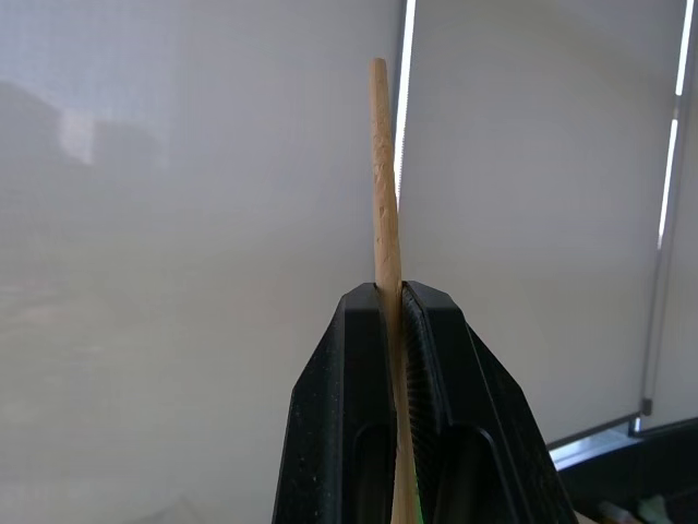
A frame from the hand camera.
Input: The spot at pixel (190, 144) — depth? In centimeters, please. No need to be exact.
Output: Roughly 50cm from the viewpoint.
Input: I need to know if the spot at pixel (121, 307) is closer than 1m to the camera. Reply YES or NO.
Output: YES
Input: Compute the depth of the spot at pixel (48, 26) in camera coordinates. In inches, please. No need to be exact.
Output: Close to 17in.
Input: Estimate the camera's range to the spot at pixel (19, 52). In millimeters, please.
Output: I'd estimate 414mm.
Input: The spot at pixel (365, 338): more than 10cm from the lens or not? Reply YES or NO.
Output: NO
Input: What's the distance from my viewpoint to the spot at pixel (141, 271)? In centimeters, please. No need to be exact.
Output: That's 48cm.
